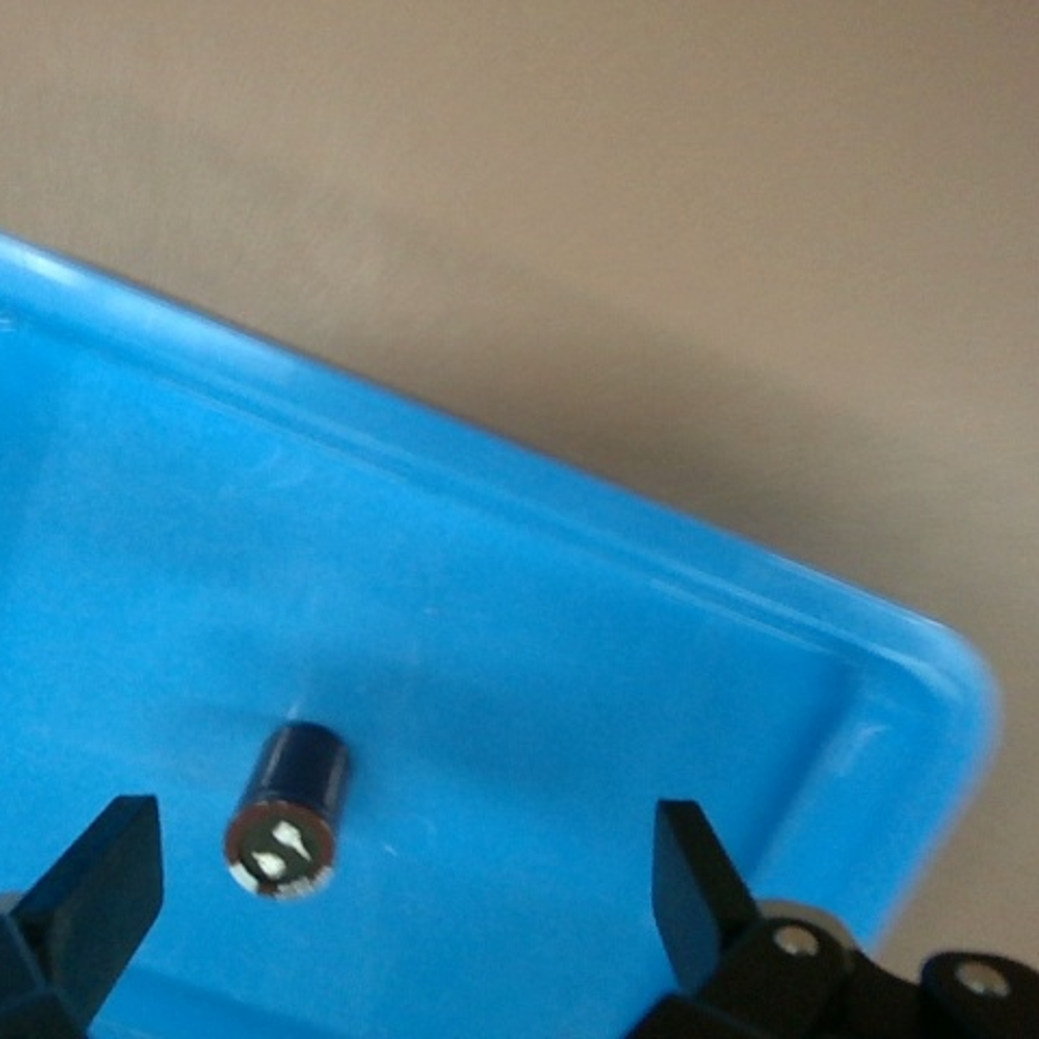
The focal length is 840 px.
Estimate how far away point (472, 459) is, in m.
0.221
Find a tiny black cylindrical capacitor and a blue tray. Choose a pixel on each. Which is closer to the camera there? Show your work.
Tiny black cylindrical capacitor: at (282, 834), depth ~ 22.5 cm
Blue tray: at (94, 535), depth ~ 25.3 cm
Compare the depths: 22.5 < 25.3
Closer: tiny black cylindrical capacitor
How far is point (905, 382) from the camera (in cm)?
24.8
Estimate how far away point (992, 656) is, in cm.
26.8
